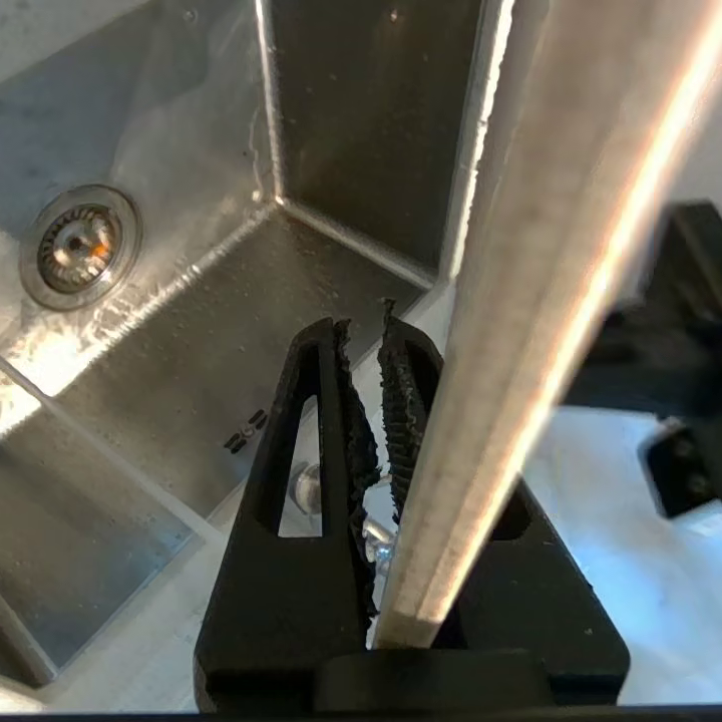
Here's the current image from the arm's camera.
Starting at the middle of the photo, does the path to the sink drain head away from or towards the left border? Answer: Towards.
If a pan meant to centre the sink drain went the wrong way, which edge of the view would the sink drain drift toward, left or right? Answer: Left.
